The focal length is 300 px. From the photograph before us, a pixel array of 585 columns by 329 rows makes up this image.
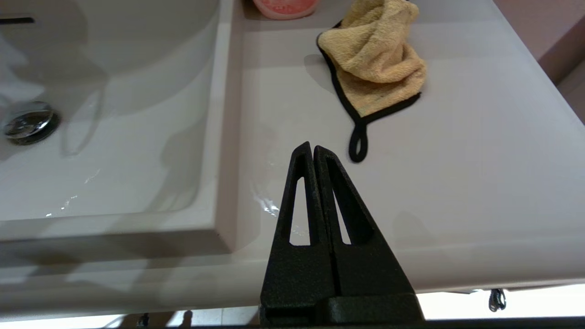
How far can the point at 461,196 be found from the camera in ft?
0.909

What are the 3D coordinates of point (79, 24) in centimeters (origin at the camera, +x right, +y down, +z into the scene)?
(-29.2, -18.9, 39.3)

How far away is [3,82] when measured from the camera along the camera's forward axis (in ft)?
1.451

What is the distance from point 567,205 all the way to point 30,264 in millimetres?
483

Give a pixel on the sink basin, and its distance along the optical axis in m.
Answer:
[137,137], 0.354 m

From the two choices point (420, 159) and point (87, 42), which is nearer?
point (420, 159)

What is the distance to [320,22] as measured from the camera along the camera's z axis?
41.4 centimetres

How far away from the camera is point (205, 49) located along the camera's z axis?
0.365 meters

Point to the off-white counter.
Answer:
(456, 159)

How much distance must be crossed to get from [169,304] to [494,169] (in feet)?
1.075

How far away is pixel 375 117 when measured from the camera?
324 millimetres

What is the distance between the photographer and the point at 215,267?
0.250m

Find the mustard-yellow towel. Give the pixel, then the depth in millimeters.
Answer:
(375, 60), 301 millimeters

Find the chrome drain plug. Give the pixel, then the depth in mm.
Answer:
(30, 121), 391 mm

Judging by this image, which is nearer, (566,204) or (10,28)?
(566,204)

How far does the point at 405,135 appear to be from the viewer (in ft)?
1.033

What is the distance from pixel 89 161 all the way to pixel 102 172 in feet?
0.098

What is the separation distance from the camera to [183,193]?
0.971 ft

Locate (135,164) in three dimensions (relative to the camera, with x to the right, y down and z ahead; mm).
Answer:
(-180, 0, 331)

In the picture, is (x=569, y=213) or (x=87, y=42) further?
(x=87, y=42)

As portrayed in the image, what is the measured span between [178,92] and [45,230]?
0.209 meters
